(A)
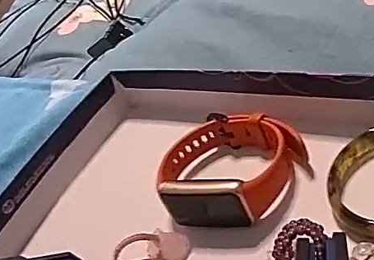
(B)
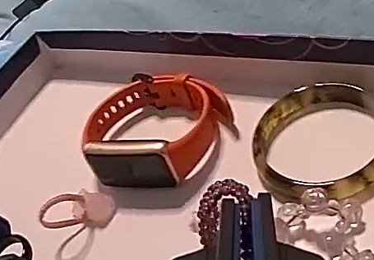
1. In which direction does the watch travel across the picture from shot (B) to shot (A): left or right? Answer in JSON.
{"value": "right"}
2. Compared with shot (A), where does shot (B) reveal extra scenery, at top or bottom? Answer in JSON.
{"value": "bottom"}
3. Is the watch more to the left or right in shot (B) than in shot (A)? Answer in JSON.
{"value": "left"}
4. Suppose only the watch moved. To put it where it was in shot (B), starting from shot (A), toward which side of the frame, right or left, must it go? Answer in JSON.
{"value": "left"}
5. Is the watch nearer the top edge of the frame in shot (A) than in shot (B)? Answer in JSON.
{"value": "no"}
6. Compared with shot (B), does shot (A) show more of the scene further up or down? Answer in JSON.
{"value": "up"}
